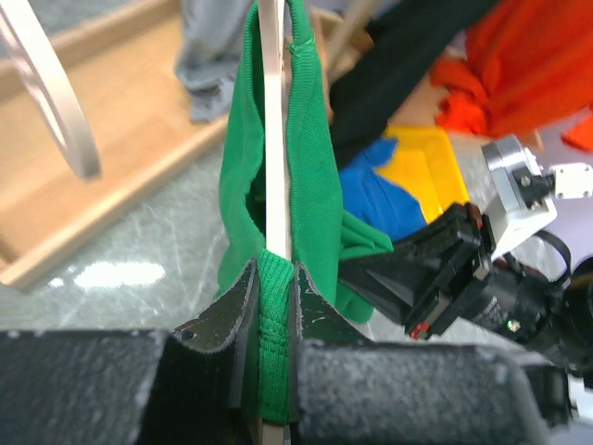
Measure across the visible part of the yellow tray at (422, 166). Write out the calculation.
Actual size: about 12.7 cm
Edge pixels: (394, 183), (452, 150)
Size in pixels = sqrt((452 - 394)^2 + (183 - 150)^2) = 67 px
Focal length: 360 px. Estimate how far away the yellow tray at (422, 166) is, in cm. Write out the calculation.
Distance from the camera = focal length * actual size / size in pixels = 360 * 12.7 / 67 = 68.2 cm
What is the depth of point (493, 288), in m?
0.260
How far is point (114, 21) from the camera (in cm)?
53.2
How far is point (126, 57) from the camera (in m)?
0.570
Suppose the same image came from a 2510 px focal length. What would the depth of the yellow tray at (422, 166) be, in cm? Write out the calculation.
Distance from the camera = focal length * actual size / size in pixels = 2510 * 12.7 / 67 = 475.8 cm
